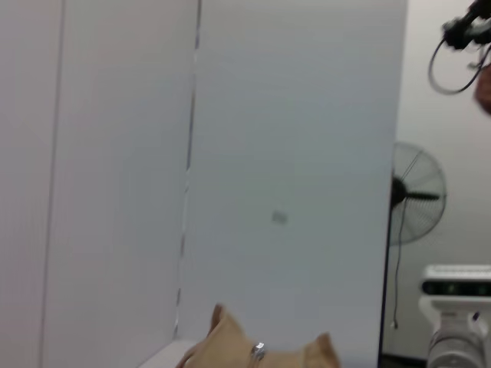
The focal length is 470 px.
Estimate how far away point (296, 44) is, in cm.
88.6
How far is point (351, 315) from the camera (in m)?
0.870
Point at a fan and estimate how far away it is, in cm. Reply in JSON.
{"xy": [418, 197], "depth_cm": 223.1}
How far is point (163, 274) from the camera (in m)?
0.919
